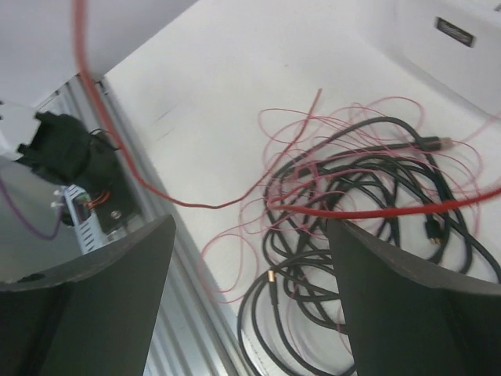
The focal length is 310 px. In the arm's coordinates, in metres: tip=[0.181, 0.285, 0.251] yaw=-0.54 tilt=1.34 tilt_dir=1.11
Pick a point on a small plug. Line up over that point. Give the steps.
Small plug: pixel (432, 225)
Where the gripper would land: (312, 289)
Gap right in the image ≈ 0.135 m
Gap up in the image ≈ 0.062 m
Image right, in the arm's axes = (cos(yaw), sin(yaw)) = (cos(-0.54), sin(-0.54)) = (0.858, -0.514)
Image up, in the arm's axes = (-sin(yaw), cos(yaw)) = (0.514, 0.858)
Move = gap right * image right + gap up * image up = 0.135 * (0.858, -0.514) + 0.062 * (0.514, 0.858) = (0.148, -0.016) m
Goal = tip + move = (0.181, 0.285) + (0.148, -0.016) = (0.329, 0.269) m
Length of the move = sqrt(0.148^2 + (-0.016)^2) = 0.149 m
Lined up before the move (within 0.02 m)? 0.149 >= 0.02, so no
